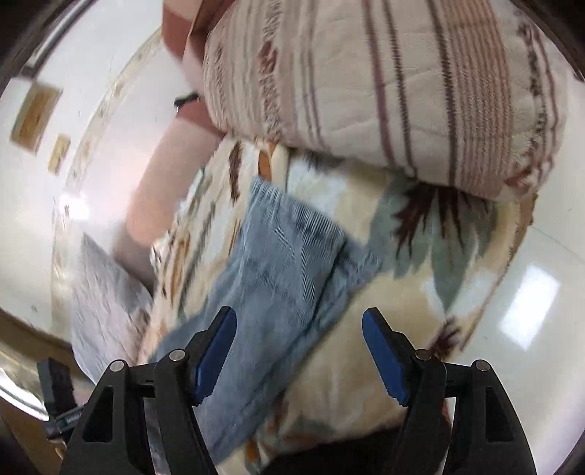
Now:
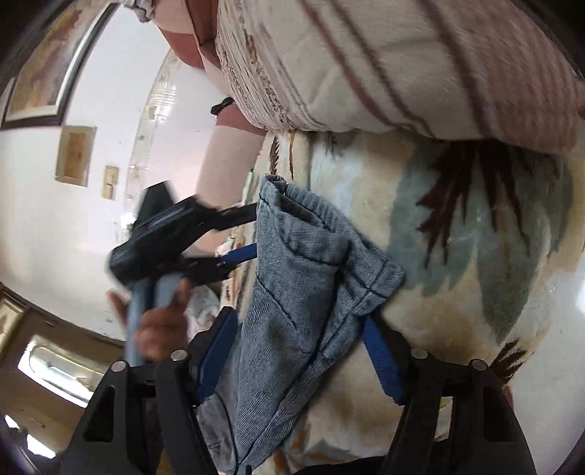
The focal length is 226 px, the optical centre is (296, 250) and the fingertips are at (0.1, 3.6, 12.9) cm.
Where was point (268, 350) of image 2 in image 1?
[259, 330]
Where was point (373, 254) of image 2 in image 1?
[362, 247]
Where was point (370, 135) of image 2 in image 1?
[358, 163]
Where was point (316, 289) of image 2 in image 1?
[318, 269]
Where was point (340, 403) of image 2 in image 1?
[320, 376]
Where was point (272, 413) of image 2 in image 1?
[251, 396]
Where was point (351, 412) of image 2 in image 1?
[331, 381]
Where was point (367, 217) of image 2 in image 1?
[352, 221]
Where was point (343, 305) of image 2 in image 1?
[338, 283]
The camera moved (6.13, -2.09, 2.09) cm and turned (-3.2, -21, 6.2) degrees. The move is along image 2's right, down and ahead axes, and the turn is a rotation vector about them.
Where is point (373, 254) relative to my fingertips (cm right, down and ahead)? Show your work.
In image 1: (362, 247)
Lens distortion: small
With the camera's turn undone = (362, 247) rotated by (3.2, 21, -6.2) degrees = (467, 219)
Shift in x = 467 - 373 = 94 px
Pixels from centre = 467 - 296 = 171 px
Depth = (focal length * move right - pixels from centre * move ahead) / shift = (226 * 6.13 - 171 * 2.09) / 94 = (1385.38 - 357.39) / 94 = 1027.99 / 94 = 10.9 cm
Right of the camera ≈ 3.9 cm
Down from the camera ≈ 0.2 cm
From the fingertips = (right, down, depth) - fingertips = (3.9, 0.2, 10.9) - (0.1, 3.6, 12.9) = (3.8, -3.4, -2.0) cm
Would the fingertips close on that exact spot? no
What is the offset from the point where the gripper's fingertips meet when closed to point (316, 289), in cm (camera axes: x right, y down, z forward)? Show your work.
In image 1: (318, 269)
Lens distortion: small
With the camera's turn undone = (318, 269) rotated by (3.2, 21, -6.2) degrees = (410, 250)
Shift in x = 410 - 316 = 94 px
Pixels from centre = 410 - 296 = 114 px
Depth = (focal length * move right - pixels from centre * move ahead) / shift = (226 * 6.13 - 114 * 2.09) / 94 = (1385.38 - 238.26) / 94 = 1147.12 / 94 = 12.2 cm
Right of the camera = (x - centre x) * depth / focal length = (316 - 296) * 12.2 / 226 = 1.1 cm
Down from the camera = (y - centre y) * depth / focal length = (289 - 250) * 12.2 / 226 = 2.1 cm
From the fingertips = (right, down, depth) - fingertips = (1.1, 2.1, 12.2) - (0.1, 3.6, 12.9) = (1.0, -1.5, -0.7) cm
Would the fingertips close on that exact spot? maybe
